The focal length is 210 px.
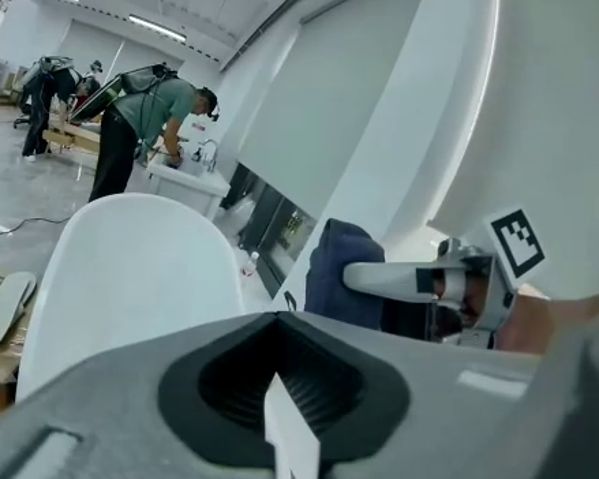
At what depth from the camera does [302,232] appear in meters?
1.322

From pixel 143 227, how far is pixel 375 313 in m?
0.998

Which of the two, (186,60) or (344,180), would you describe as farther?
(186,60)

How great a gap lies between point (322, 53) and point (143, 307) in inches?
69.46

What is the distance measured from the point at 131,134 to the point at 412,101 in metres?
1.536

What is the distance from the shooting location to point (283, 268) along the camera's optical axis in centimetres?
129.5

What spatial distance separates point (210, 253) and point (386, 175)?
2.506 ft

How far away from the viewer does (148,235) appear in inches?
31.99

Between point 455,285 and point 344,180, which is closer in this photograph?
point 455,285

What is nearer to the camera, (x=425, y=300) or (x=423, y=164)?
(x=425, y=300)

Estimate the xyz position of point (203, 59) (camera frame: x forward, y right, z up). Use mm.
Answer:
(2723, -1733, 3334)

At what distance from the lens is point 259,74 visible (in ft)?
4.980

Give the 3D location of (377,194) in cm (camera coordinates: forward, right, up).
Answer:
(45.3, 17.9, 10.0)

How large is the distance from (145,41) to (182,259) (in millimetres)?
4309

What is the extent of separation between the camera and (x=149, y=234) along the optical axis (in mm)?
818

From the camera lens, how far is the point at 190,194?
3.817 feet

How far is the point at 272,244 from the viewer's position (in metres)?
1.439

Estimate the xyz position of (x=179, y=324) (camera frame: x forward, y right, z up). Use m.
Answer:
(0.819, -0.532, -0.397)

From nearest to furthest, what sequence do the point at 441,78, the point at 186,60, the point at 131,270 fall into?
the point at 441,78, the point at 131,270, the point at 186,60

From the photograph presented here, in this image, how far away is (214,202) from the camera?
1260mm

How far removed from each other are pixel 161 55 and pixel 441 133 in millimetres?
4511

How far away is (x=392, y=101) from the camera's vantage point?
1.455 feet

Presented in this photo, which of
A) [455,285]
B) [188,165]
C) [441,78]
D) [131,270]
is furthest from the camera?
[188,165]
